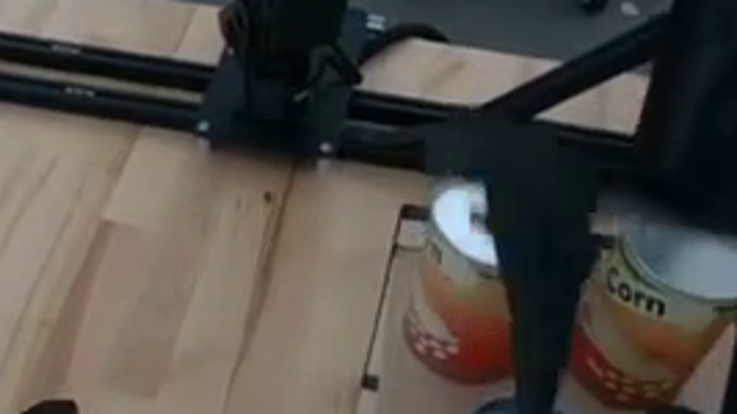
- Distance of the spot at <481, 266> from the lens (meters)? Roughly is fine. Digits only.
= 0.42
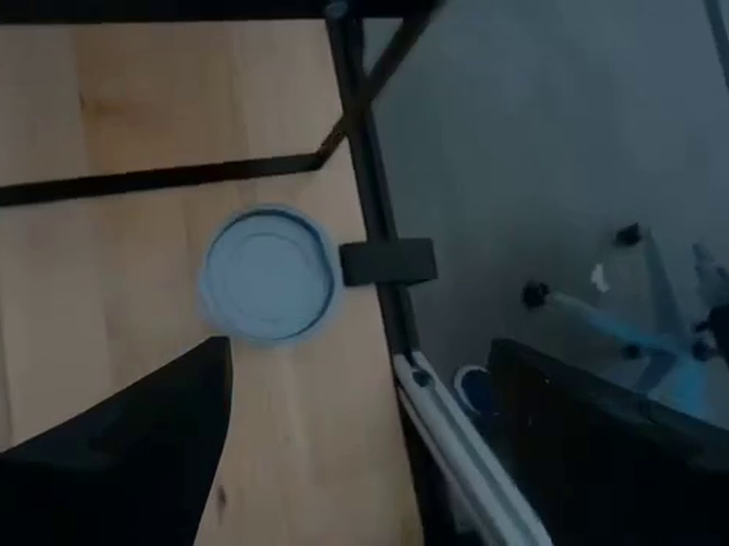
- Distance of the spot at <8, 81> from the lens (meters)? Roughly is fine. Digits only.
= 0.25
